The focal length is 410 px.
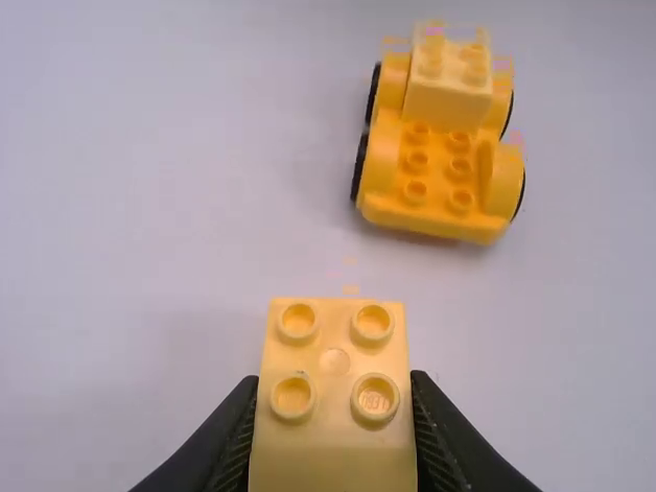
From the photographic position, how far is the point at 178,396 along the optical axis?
12.1 cm

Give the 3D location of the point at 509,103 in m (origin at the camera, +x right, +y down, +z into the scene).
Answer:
(0.073, -0.057, 0.162)

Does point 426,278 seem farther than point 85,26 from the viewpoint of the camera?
No

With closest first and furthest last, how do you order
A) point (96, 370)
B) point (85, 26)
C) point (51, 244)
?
point (96, 370) < point (51, 244) < point (85, 26)

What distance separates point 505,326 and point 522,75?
0.158m

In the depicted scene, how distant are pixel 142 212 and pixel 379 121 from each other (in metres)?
0.096

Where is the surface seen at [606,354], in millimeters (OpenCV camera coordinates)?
(96, 38, 138)

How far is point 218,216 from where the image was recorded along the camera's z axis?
0.519 ft

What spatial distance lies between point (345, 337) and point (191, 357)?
60 mm

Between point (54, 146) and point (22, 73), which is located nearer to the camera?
point (54, 146)

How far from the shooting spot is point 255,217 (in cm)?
15.9

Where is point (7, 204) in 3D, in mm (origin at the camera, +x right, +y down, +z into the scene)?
(-121, -16, 155)

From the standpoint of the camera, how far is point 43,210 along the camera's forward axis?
0.154m

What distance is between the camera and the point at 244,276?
145mm

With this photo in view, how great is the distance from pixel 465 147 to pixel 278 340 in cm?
10.7

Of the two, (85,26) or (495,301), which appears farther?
(85,26)

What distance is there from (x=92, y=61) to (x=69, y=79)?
0.057 feet

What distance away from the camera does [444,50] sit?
0.164 metres

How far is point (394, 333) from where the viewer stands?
0.094 meters

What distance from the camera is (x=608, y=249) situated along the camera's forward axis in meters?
0.163

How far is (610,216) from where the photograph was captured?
0.173m

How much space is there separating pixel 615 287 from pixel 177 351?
0.161m

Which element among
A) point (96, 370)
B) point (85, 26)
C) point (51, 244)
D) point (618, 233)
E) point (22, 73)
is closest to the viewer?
point (96, 370)
